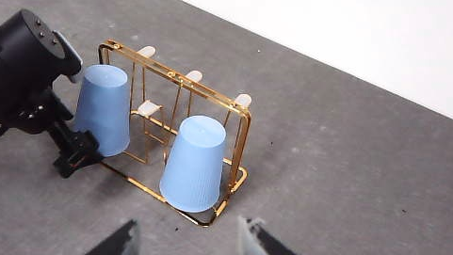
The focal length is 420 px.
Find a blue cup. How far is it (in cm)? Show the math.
Pixel: (191, 178)
Edge pixels: (186, 211), (198, 116)
Apparent size = √((198 − 186)² + (211 − 116)²) = 96 px
Physical size ≈ 12.5 cm
Distance = focal length × physical size ÷ apparent size = 420 × 12.5 ÷ 96 = 54.7 cm
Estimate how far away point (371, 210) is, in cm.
63.4
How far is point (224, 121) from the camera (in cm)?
72.7
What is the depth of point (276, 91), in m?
0.796
